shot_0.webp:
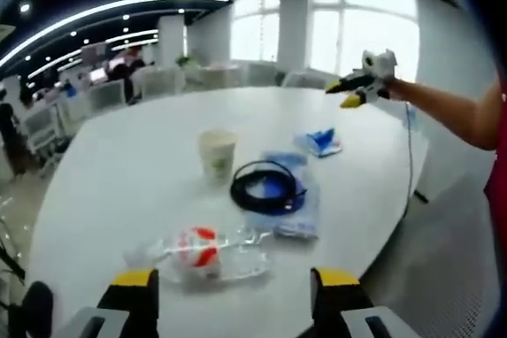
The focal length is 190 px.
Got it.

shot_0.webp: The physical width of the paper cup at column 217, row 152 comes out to 5.8cm.
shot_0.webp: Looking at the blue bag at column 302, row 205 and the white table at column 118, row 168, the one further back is the white table.
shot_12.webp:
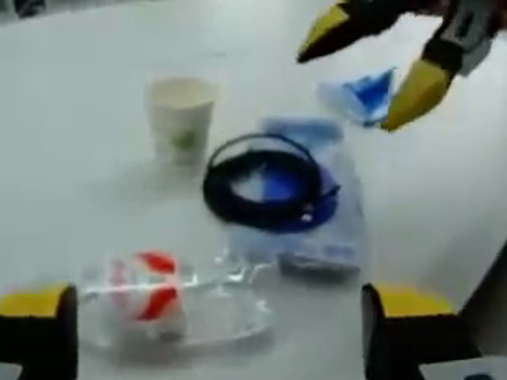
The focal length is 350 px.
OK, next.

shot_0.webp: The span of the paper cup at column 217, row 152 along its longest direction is 10.2cm.
